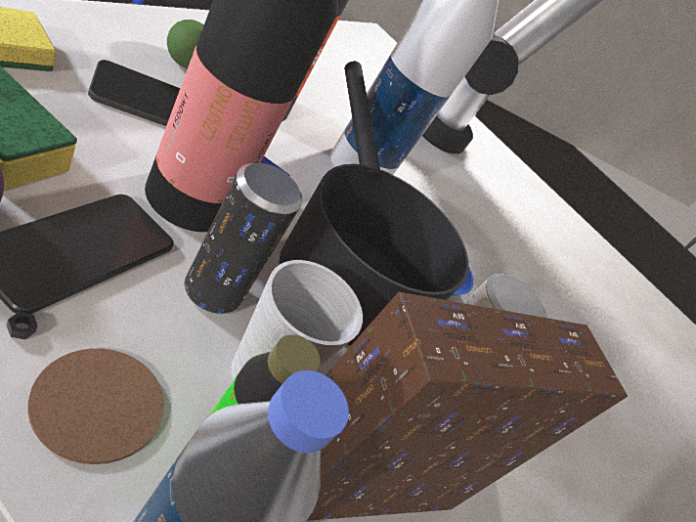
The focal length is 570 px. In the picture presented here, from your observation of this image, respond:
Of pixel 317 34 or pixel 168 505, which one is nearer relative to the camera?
pixel 168 505

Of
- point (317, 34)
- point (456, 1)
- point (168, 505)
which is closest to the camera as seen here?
point (168, 505)

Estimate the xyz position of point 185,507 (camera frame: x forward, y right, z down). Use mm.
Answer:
(248, -71, 108)

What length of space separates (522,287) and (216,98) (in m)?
0.335

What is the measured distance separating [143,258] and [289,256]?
0.441 feet

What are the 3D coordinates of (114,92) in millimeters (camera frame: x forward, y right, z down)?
(613, -247, -179)

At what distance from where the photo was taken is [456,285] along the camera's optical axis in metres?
0.533

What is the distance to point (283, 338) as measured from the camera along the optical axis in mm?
355

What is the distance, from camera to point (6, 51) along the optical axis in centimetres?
55.6

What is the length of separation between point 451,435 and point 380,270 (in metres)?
0.318

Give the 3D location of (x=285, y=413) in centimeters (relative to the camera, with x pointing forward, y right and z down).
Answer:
(21.7, -2.4, 5.8)

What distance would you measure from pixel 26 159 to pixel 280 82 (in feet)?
0.700

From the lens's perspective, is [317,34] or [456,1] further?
[456,1]

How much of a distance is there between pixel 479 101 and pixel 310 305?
594 millimetres

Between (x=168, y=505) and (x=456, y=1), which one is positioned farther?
(x=456, y=1)

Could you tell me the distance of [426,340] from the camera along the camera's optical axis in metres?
0.298

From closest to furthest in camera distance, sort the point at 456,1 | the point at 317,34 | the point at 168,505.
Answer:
1. the point at 168,505
2. the point at 317,34
3. the point at 456,1

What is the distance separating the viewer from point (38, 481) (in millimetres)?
345

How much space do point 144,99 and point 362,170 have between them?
0.254 m

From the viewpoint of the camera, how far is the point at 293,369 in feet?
1.124

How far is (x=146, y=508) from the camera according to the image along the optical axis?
0.297m

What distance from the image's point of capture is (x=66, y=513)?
0.341 meters

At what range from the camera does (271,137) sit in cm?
50.3
